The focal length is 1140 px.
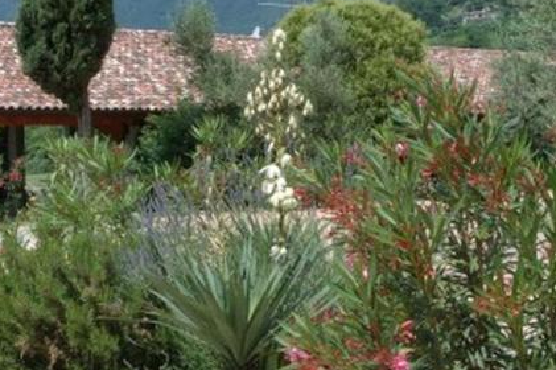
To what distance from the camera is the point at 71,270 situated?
599 centimetres

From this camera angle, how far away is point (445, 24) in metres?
74.6

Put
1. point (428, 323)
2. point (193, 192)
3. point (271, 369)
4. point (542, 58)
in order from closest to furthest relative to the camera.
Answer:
1. point (428, 323)
2. point (271, 369)
3. point (193, 192)
4. point (542, 58)

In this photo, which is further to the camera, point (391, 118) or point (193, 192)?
point (193, 192)

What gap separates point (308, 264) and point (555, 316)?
199cm

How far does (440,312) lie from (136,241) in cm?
260

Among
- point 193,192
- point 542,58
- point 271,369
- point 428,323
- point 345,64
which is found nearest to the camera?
point 428,323

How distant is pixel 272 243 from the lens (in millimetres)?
5692

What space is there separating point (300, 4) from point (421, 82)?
80.6ft

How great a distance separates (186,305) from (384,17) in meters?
22.4

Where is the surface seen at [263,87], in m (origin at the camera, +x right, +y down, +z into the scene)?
(-0.08, -0.55, 6.43)

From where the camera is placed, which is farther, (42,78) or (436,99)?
(42,78)

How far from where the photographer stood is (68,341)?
5.92 m

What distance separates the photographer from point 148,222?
20.6 feet

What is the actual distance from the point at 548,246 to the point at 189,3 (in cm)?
2405

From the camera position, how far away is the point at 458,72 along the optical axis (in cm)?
3070

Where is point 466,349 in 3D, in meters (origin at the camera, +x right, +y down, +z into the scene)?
(0.63, 0.55, 3.88)

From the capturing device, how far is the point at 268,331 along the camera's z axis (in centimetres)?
542

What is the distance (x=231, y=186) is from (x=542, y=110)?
1239 cm

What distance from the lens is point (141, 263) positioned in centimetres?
588

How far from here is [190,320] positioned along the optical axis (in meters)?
5.43

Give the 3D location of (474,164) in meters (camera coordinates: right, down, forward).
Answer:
(0.65, -0.07, 3.84)

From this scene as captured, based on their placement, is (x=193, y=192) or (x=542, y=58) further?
(x=542, y=58)
